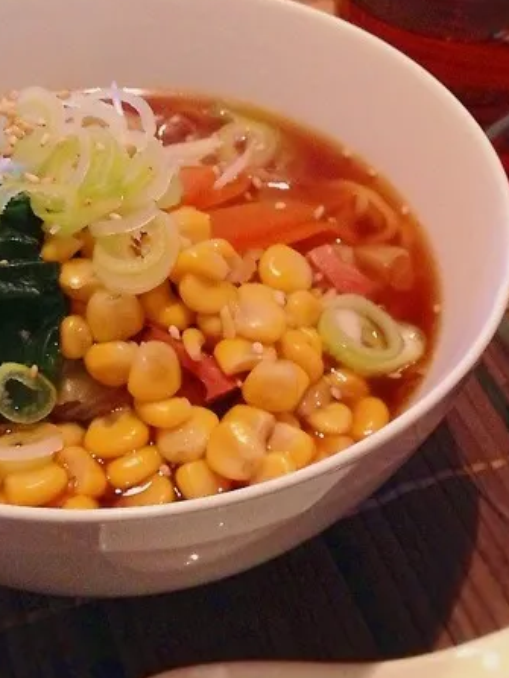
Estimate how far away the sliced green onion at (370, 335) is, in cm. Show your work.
Opposite edges: (323, 301), (414, 363)
Actual span: about 2.6 cm
Span in pixels = sqrt((414 - 323)^2 + (363 - 301)^2) = 110 px
Focal length: about 1210 px
Depth = focal length * actual span / span in pixels = 1210 * 2.6 / 110 = 28.6 cm
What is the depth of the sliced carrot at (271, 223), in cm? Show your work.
Opposite edges: (211, 233), (325, 216)
Actual span: about 3.0 cm
Span in pixels = sqrt((325 - 211)^2 + (233 - 216)^2) = 115 px
Depth = focal length * actual span / span in pixels = 1210 * 3.0 / 115 = 31.6 cm
